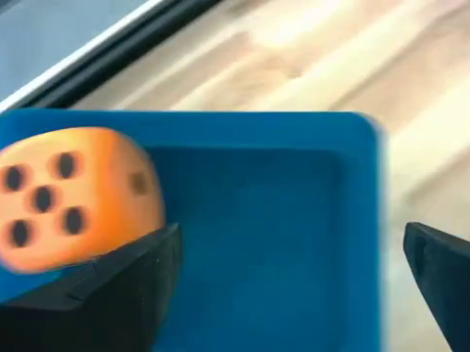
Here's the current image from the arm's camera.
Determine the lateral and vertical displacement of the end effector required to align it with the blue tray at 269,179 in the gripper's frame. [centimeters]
left by 0.9, down by 3.4
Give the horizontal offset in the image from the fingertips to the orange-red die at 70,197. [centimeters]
left by 12.3
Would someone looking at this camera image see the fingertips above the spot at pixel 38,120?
Nope
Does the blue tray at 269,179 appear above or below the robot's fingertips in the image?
Above
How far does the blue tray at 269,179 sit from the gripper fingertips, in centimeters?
15.3
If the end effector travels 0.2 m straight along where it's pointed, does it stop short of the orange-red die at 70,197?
Nope
